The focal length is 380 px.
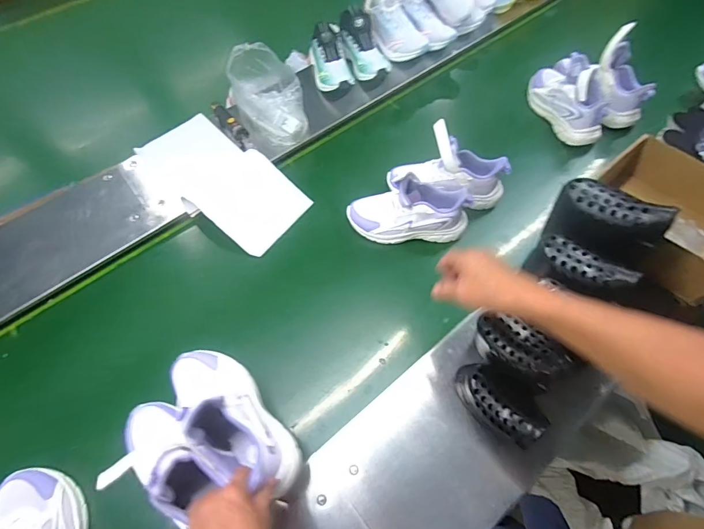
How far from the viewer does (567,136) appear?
35.30 inches

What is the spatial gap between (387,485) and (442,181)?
0.56 m

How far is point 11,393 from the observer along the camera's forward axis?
76.4 centimetres

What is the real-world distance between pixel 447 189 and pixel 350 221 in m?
0.21

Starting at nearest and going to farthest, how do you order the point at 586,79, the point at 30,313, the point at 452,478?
the point at 452,478
the point at 30,313
the point at 586,79

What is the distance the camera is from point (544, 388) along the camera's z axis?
1.648 ft

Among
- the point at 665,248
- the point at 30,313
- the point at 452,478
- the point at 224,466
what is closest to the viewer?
the point at 224,466

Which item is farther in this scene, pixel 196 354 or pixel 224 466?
pixel 196 354

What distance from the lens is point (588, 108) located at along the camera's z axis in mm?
838

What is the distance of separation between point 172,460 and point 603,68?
114.1cm

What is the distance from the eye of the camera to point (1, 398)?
76.1cm

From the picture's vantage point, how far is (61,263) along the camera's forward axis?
83.2 centimetres

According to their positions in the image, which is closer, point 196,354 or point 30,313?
point 196,354

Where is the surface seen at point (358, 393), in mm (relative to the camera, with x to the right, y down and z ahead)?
(11, 227, 661)

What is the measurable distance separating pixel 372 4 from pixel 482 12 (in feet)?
1.02

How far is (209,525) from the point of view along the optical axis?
0.39 meters

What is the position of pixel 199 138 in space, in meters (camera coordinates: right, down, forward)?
(-0.379, -0.312, 0.936)

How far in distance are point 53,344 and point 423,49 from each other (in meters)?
1.12

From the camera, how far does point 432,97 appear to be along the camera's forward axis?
1.04 meters

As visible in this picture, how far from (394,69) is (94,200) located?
84.1 cm

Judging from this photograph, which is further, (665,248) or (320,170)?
(320,170)

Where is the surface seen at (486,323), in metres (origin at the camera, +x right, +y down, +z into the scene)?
(0.196, 0.086, 0.548)

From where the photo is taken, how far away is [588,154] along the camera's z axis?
909 mm
